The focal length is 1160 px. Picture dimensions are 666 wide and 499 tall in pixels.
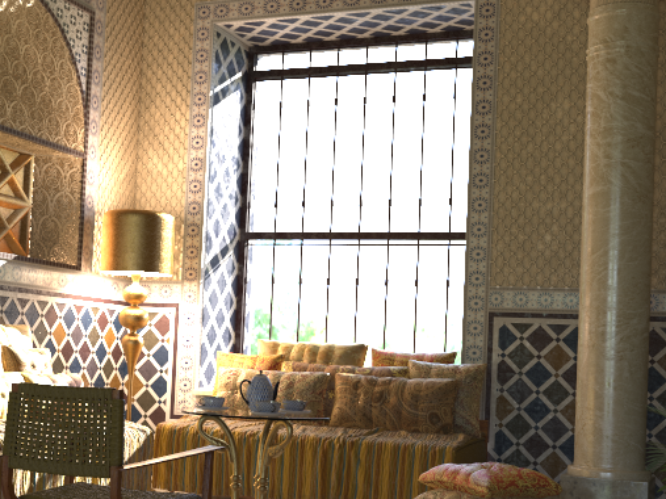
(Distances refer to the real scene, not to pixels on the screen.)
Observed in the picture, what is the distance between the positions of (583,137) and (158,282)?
15.1 feet

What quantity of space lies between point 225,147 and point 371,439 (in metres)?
4.13

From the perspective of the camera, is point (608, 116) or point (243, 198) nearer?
point (608, 116)

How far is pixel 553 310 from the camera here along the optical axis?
11.1 metres

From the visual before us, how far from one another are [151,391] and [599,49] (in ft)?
18.6

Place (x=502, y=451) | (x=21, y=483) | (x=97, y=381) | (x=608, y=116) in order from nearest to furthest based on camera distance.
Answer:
(x=21, y=483), (x=608, y=116), (x=502, y=451), (x=97, y=381)

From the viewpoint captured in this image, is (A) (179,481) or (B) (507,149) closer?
(A) (179,481)

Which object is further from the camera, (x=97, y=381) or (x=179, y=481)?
(x=97, y=381)

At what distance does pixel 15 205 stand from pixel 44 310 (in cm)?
105

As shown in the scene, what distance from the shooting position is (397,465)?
10.0 m

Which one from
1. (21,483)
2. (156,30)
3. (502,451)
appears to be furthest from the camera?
(156,30)

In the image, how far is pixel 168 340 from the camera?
12.4 meters

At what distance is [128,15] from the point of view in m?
12.5

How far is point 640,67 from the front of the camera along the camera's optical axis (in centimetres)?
1019

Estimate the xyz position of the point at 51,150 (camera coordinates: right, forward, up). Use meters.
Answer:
(-2.75, 11.23, 0.98)

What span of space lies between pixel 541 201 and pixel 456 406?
211 cm

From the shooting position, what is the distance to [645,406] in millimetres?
10037

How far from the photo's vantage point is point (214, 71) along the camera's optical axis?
496 inches

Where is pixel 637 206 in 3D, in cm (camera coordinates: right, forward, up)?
(253, 1008, 35)

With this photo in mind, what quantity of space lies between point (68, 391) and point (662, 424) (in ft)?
22.3

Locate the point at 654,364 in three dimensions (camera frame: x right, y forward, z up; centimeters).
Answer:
(285, 1072, -103)

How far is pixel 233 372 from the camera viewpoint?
11.3m

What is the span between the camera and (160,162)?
41.4 ft
